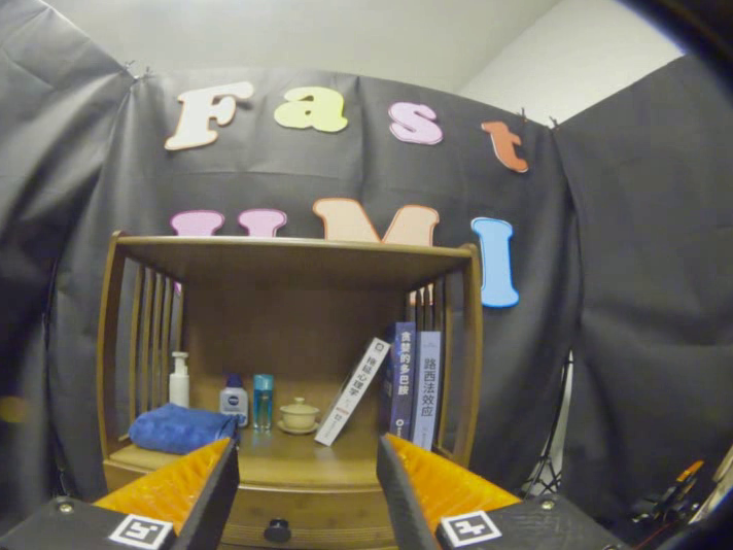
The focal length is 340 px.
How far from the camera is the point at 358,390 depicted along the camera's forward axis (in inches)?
22.77

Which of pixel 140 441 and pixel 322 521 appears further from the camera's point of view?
pixel 140 441

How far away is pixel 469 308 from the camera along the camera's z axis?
1.618ft

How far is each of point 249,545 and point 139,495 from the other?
1.405ft

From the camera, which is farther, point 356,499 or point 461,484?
point 356,499

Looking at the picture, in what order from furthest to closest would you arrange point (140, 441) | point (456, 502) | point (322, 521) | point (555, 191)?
point (555, 191)
point (140, 441)
point (322, 521)
point (456, 502)

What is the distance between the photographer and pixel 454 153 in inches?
42.08

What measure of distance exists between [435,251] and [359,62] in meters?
1.517

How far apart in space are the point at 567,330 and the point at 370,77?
4.245 feet

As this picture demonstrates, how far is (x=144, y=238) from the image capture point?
16.44 inches

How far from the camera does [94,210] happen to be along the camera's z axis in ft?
2.198

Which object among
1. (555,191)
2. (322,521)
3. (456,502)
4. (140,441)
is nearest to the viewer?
(456,502)

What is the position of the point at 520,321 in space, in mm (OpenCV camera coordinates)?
(479, 149, 955)

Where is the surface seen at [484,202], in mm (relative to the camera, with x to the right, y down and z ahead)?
(388, -276, 1034)

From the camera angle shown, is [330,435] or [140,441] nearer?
[140,441]

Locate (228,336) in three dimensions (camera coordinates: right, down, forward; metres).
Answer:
(-0.318, 0.159, 0.718)

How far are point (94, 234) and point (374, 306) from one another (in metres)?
0.765

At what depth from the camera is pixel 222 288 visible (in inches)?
29.27

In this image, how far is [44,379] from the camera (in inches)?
19.21

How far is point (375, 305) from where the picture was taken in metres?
0.809

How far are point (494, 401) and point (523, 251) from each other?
542 millimetres

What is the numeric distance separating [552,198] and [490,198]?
0.334 meters

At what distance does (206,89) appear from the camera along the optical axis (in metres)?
0.938
